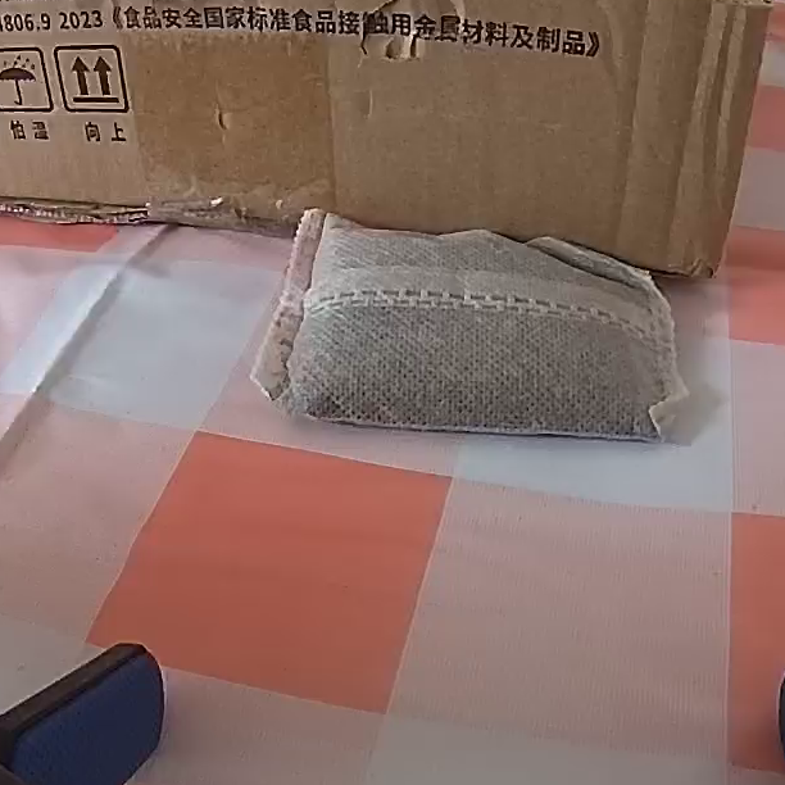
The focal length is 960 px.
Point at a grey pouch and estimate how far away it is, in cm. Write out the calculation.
Pixel: (481, 332)
Opposite edges: (276, 309), (674, 358)
Span in the image = √((674 - 276)² + (358 - 309)²) = 401 px
Real span ≈ 8.9 cm
Depth = focal length · real span / span in the image = 960 · 8.9 / 401 = 21.3 cm
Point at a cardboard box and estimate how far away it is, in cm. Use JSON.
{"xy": [517, 90], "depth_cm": 20.1}
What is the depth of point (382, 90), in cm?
20.7
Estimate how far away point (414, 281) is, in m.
0.20
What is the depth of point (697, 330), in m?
0.22
